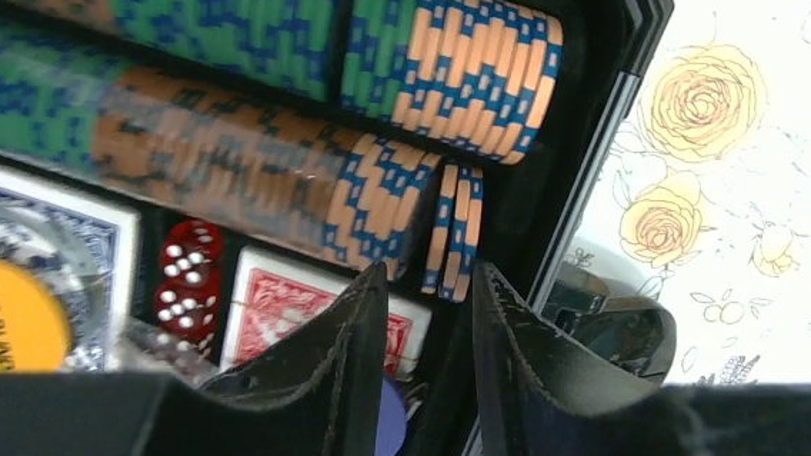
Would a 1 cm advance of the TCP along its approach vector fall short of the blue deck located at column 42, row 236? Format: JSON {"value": true}
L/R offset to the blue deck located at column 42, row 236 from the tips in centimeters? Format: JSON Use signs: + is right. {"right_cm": -12.7}
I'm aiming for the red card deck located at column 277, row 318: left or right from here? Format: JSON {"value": "left"}
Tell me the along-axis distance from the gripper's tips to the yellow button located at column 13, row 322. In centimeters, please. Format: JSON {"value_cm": 0.7}
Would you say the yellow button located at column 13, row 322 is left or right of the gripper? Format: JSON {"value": "left"}
